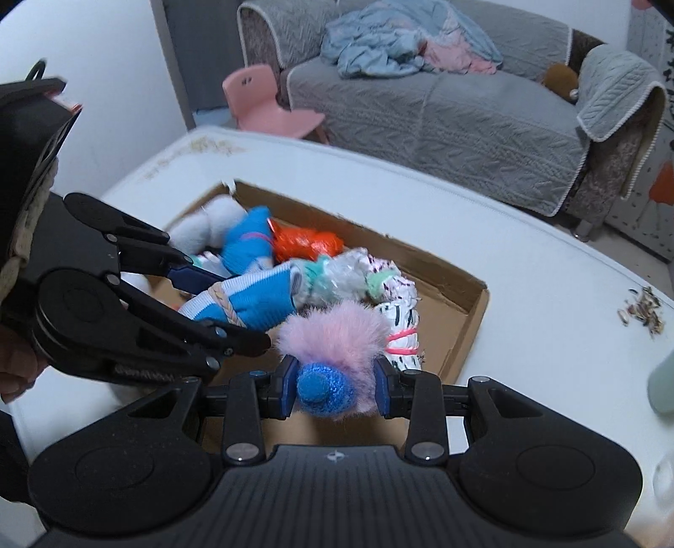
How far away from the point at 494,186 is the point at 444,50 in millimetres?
494

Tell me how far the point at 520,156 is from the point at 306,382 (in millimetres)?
848

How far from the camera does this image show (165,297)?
257 millimetres

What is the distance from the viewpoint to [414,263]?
0.787 feet

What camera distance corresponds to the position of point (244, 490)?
0.044 metres

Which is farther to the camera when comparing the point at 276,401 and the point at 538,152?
the point at 538,152

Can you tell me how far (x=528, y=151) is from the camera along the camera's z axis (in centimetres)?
66.0

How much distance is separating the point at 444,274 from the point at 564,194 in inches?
26.98

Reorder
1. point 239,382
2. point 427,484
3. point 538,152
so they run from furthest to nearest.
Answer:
point 538,152 > point 239,382 > point 427,484

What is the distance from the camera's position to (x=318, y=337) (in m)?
0.127

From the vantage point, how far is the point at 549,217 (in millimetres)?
699

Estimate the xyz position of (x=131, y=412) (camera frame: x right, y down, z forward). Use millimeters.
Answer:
(-55, 31, 63)

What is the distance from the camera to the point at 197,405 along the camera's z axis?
76 millimetres

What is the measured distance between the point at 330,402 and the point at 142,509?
0.277ft

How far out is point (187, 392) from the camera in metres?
0.077

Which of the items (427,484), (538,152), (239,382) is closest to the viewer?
(427,484)

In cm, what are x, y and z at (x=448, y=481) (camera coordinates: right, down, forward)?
(1.9, 3.4, 4.6)

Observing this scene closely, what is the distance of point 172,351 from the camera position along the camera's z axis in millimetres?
118

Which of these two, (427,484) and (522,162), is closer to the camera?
(427,484)

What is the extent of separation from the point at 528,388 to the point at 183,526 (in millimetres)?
231

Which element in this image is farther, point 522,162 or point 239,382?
point 522,162

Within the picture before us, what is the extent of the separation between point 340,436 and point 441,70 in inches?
41.56

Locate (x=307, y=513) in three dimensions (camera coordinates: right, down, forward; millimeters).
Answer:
(-6, 34, 40)
